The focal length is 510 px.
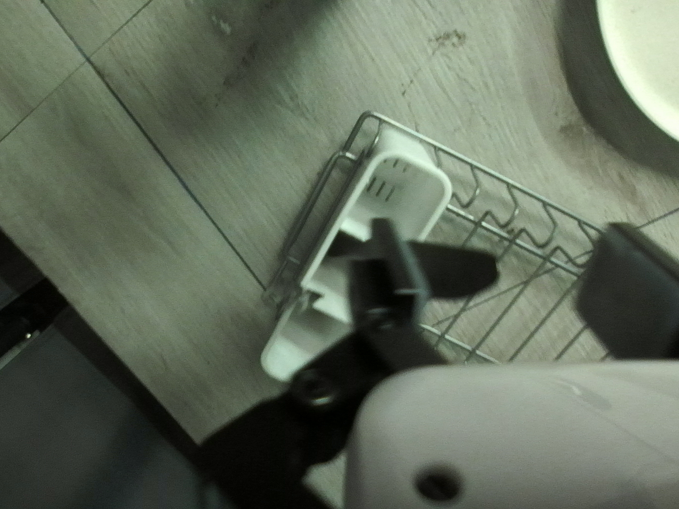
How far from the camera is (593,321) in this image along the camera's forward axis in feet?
0.513

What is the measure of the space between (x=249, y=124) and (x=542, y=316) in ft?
0.831

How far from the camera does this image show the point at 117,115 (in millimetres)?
352

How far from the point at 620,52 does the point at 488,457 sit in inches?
12.29

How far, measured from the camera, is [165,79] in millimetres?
340

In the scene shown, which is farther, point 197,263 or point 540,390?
point 197,263

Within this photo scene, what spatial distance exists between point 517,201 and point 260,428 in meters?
0.303

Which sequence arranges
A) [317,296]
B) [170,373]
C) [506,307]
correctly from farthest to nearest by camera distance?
[170,373]
[506,307]
[317,296]

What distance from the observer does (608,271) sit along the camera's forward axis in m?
0.149

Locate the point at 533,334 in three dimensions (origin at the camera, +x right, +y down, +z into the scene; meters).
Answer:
(0.144, 0.060, 0.395)

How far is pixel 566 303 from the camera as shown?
0.383 metres

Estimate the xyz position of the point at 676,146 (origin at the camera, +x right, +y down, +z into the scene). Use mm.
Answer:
(209, -67, 338)

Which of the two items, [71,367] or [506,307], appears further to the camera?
[71,367]

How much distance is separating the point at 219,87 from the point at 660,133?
0.283m

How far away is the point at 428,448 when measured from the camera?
0.234ft

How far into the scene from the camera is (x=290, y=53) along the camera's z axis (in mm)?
329

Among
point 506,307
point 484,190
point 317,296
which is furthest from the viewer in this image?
point 506,307

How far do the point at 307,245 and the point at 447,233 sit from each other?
10.1 centimetres

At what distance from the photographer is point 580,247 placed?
1.206 feet

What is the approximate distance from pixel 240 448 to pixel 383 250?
0.213 feet

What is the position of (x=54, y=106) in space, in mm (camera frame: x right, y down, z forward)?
(-208, -108, 353)

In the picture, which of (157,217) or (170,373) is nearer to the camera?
(157,217)

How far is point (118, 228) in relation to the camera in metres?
0.388
